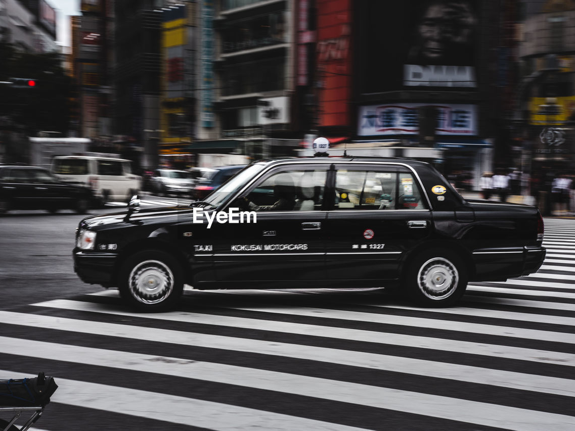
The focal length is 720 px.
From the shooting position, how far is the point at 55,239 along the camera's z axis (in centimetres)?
1523

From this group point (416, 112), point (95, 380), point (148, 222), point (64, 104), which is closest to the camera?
point (95, 380)

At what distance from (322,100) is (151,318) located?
38757 millimetres

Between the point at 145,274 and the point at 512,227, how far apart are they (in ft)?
13.1

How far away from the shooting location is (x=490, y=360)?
5.67 meters

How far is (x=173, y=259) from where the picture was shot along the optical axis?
24.3 ft

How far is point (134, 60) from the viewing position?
220 feet

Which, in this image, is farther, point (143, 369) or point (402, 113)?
point (402, 113)

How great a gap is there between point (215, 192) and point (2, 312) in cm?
257

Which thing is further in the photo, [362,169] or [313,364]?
[362,169]

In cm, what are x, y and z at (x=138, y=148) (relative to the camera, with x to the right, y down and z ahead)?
(-1305, -586, 6306)

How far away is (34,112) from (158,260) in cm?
4589

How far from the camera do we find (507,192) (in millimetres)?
26492

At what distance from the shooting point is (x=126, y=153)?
2455 inches

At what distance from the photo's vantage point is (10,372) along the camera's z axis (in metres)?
5.13

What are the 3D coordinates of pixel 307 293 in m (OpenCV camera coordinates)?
(0.25, 0.97, 8.90)

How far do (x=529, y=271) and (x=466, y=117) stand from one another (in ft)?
115

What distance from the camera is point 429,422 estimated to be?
13.7 feet

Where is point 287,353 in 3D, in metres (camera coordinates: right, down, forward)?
(0.00, 1.11, 5.80)

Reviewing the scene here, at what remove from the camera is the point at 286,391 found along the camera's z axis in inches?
186

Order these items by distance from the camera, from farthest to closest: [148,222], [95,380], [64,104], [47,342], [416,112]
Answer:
[64,104], [416,112], [148,222], [47,342], [95,380]

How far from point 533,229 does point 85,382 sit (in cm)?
527

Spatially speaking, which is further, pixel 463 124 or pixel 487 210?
pixel 463 124
